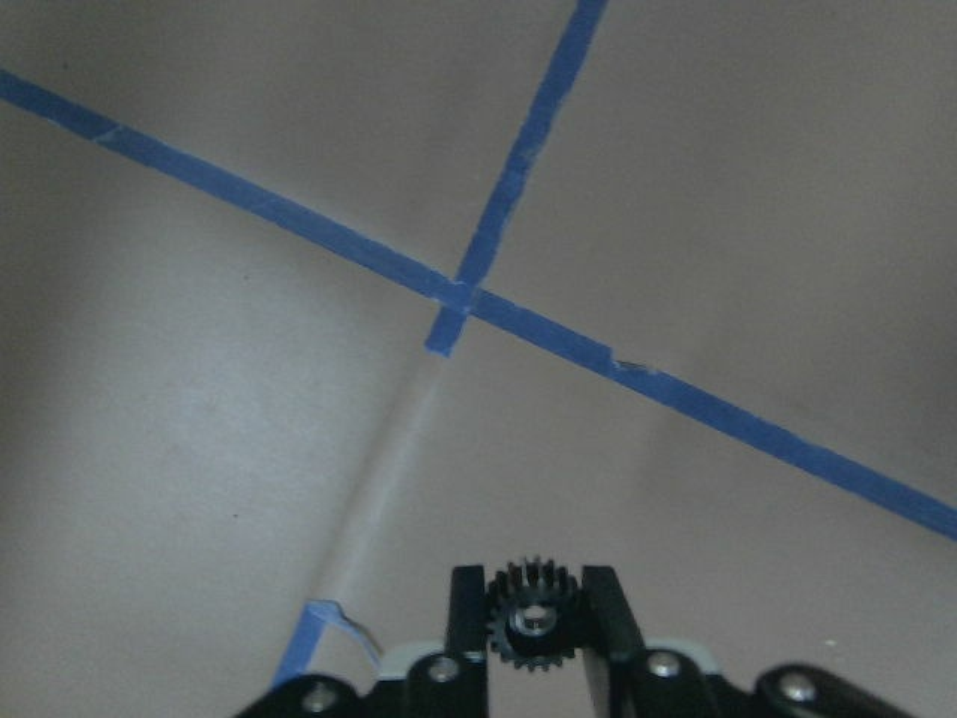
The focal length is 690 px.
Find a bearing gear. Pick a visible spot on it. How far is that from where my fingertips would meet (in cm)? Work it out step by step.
Where the fingertips would meet: pixel (534, 614), depth ≈ 16.0 cm
Bearing gear: pixel (533, 597), depth ≈ 14.4 cm
Ahead = object depth − fingertip depth = 14.4 − 16.0 = -1.6 cm
Right of the fingertips ≈ -0.1 cm
Down from the fingertips ≈ -0.9 cm
Total distance = √(ahead² + right² + down²) = √((-1.6)² + (-0.1)² + (-0.9)²) = 1.8 cm
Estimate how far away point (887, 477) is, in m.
0.230
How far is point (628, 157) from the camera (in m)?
0.228
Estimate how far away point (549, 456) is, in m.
0.241
